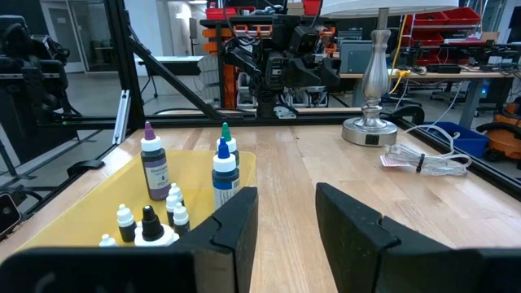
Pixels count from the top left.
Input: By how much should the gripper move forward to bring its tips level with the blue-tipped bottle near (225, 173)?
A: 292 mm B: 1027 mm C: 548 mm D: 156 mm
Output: D: 156 mm
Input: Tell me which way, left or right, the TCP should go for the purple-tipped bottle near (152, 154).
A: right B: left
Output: B: left
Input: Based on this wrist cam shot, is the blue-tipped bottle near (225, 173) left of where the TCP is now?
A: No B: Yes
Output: B: Yes
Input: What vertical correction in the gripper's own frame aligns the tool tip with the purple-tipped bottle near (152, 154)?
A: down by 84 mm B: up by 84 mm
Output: A: down by 84 mm
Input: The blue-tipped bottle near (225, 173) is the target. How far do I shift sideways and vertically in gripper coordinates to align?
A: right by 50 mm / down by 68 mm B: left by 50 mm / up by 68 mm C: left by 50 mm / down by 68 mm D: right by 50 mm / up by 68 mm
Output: C: left by 50 mm / down by 68 mm
